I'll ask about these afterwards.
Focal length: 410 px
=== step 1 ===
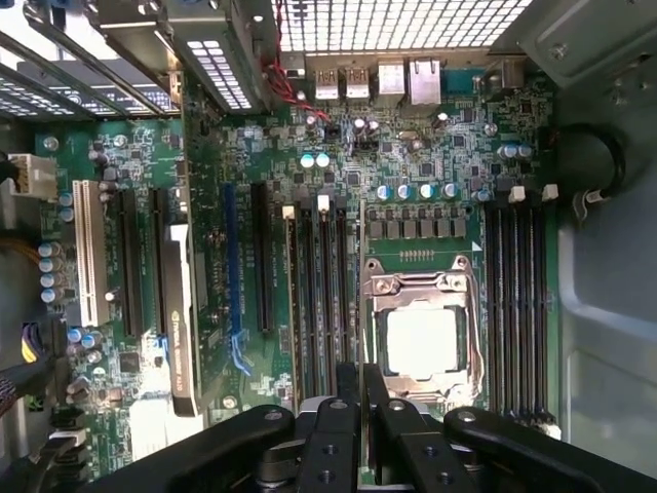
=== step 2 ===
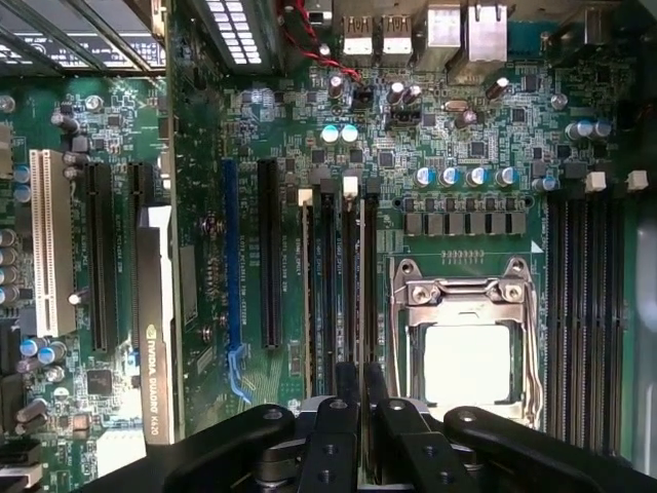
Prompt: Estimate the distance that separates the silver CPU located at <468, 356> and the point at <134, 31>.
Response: Around 20.4 cm.

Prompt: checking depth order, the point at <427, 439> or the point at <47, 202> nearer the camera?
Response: The point at <427, 439>.

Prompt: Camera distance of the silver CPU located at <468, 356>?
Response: Around 19.8 cm.

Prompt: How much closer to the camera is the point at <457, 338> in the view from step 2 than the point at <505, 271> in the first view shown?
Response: 5.6 cm.

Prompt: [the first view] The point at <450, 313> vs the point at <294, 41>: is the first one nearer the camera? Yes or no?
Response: No.

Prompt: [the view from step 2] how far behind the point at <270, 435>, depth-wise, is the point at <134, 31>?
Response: Around 6.2 cm.

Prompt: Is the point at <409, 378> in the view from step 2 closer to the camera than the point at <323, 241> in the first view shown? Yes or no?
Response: Yes.

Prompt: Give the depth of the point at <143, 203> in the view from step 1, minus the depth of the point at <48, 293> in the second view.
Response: 6.5 cm.

